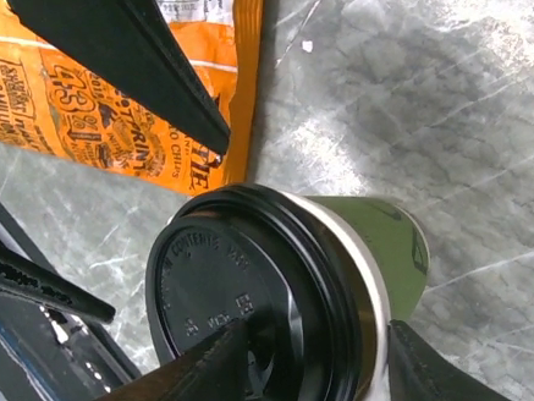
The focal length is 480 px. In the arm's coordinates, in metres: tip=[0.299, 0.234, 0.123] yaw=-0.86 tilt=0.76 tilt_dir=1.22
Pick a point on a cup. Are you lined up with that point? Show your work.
Cup: pixel (317, 270)
Spot straight below the gripper: (317, 328)
Offset right in the image ≈ 0.005 m
Offset up in the image ≈ 0.021 m
Image right, in the arm's axes = (cos(yaw), sin(yaw)) = (cos(-0.86), sin(-0.86)) = (0.652, -0.758)
Image up, in the arm's axes = (-sin(yaw), cos(yaw)) = (0.758, 0.652)
Move = offset right · image right + offset up · image up = 0.005 · (0.652, -0.758) + 0.021 · (0.758, 0.652) = (0.019, 0.010) m
Goal = tip + move = (0.299, 0.234) + (0.019, 0.010) = (0.318, 0.244) m
Distance to move = √(0.019² + 0.010²) = 0.021 m
Lined up (within 0.02 m)? 0.021 ≥ 0.02, so no
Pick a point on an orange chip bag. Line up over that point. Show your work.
Orange chip bag: pixel (12, 91)
Spot straight below the gripper: (317, 328)
Offset right in the image ≈ -0.251 m
Offset up in the image ≈ 0.093 m
Image right, in the arm's axes = (cos(yaw), sin(yaw)) = (cos(-0.86), sin(-0.86)) = (0.652, -0.758)
Image up, in the arm's axes = (-sin(yaw), cos(yaw)) = (0.758, 0.652)
Move = offset right · image right + offset up · image up = -0.251 · (0.652, -0.758) + 0.093 · (0.758, 0.652) = (-0.093, 0.251) m
Goal = tip + move = (0.299, 0.234) + (-0.093, 0.251) = (0.206, 0.485) m
Distance to move = √((-0.093)² + 0.251²) = 0.268 m
Lined up to begin with (within 0.02 m)? 0.268 ≥ 0.02, so no
